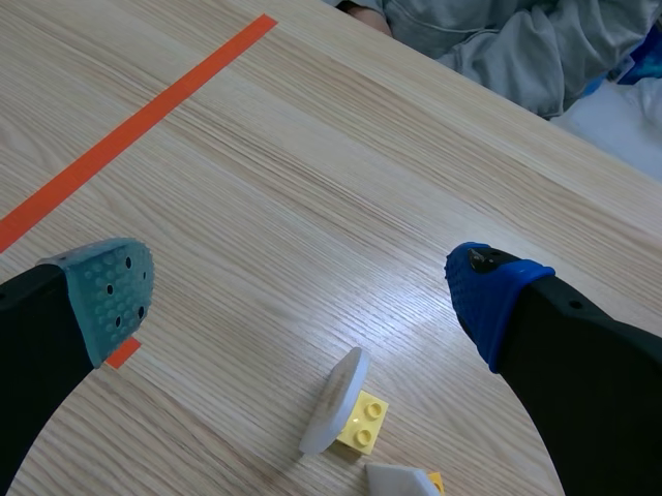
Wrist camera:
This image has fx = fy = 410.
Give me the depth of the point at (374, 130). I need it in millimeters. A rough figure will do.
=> 369 millimetres
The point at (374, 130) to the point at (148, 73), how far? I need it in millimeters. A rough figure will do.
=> 208 millimetres
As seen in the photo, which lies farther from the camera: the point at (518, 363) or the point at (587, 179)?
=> the point at (587, 179)
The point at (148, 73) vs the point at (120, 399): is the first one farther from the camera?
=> yep
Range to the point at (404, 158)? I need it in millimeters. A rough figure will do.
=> 361 millimetres
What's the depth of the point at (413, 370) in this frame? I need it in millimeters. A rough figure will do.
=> 279 millimetres
